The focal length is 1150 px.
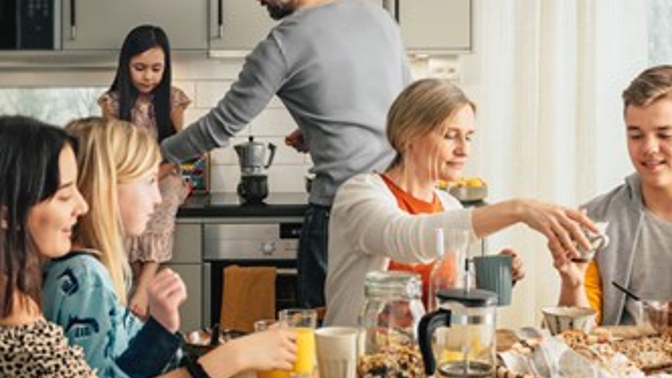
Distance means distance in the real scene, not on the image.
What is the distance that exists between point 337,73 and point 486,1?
4.43ft

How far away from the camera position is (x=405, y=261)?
2.31 metres

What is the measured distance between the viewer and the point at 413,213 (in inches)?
98.3

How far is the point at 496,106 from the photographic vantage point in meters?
4.46

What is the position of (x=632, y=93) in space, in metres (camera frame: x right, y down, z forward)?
(0.61, -0.20, 2.47)

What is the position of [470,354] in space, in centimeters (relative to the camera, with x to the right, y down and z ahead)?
(21, 26, 187)

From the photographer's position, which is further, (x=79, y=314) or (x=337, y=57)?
(x=337, y=57)

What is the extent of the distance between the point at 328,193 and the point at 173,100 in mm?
1088

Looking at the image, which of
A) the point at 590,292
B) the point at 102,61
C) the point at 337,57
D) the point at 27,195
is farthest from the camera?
the point at 102,61

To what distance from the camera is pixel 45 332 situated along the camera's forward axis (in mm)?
1638

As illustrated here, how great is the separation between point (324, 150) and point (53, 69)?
1611 millimetres

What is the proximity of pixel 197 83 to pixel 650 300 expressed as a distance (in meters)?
2.39

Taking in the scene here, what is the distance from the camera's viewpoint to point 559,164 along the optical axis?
4459mm

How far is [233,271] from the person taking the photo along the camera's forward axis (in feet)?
12.3

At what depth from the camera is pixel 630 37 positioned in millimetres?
4448

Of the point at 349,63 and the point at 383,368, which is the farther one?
the point at 349,63

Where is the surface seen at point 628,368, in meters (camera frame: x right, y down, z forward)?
(0.44, 0.27, 1.81)

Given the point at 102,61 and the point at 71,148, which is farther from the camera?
the point at 102,61

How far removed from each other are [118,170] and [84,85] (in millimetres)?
2652

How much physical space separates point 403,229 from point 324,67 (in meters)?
1.09

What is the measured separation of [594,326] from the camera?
83.1 inches

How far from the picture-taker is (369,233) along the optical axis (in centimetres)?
237

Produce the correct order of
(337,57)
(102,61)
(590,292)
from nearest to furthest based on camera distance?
(590,292)
(337,57)
(102,61)
